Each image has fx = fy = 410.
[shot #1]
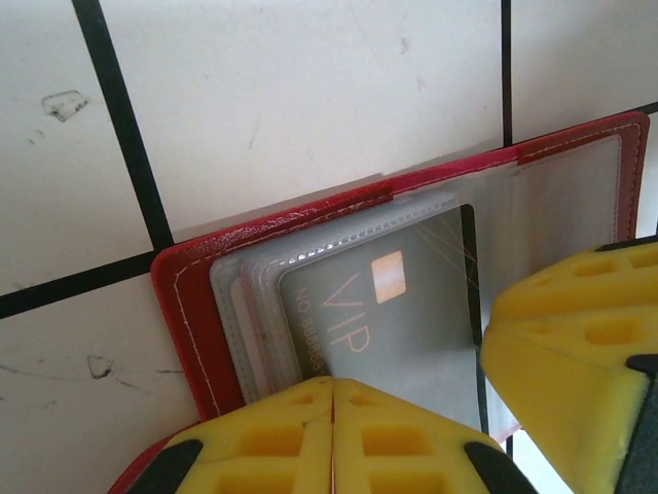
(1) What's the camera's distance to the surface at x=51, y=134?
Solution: That's 6.7 cm.
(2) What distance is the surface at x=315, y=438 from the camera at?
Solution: 6.5 cm.
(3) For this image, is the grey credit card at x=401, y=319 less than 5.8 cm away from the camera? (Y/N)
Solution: N
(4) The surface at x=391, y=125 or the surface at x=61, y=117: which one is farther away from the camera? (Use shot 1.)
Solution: The surface at x=391, y=125 lies farther out.
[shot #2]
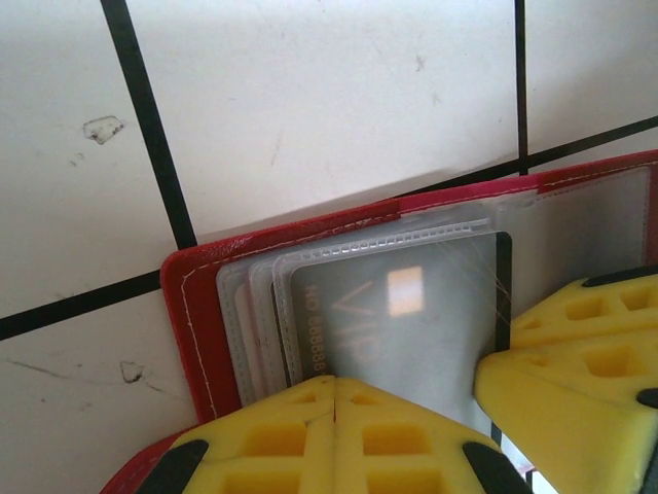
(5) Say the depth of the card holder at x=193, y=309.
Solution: Around 8.3 cm.
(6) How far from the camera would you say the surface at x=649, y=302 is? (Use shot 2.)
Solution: The camera is 10.2 cm from the surface at x=649, y=302.
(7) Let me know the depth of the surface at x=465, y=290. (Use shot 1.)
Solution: Looks like 10.8 cm.
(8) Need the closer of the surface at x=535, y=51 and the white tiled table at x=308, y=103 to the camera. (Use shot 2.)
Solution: The white tiled table at x=308, y=103, I think.
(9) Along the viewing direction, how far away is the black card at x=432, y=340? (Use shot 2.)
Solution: Looks like 10.3 cm.
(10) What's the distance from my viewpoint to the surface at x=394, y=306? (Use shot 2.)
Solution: I'd say 9.7 cm.
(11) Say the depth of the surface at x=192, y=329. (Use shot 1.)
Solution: Approximately 8.2 cm.
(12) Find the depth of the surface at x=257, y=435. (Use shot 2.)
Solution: Looks like 7.1 cm.
